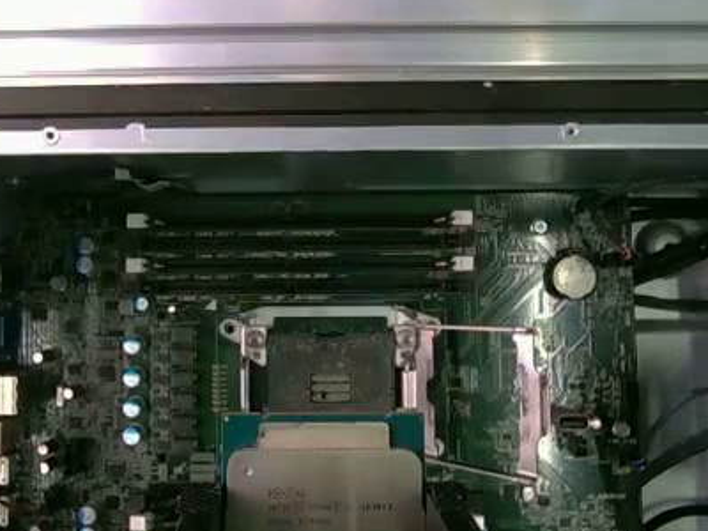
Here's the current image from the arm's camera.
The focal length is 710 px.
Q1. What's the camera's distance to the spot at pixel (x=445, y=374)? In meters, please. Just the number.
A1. 0.336

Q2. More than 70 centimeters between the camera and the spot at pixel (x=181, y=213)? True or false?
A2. False

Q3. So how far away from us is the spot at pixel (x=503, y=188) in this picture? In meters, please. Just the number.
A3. 0.335

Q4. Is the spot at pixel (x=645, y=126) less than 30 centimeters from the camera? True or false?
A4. True

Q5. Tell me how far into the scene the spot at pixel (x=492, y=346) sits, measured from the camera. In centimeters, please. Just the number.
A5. 33.8

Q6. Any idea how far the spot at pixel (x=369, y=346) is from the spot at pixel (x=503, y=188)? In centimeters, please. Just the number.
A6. 9.6

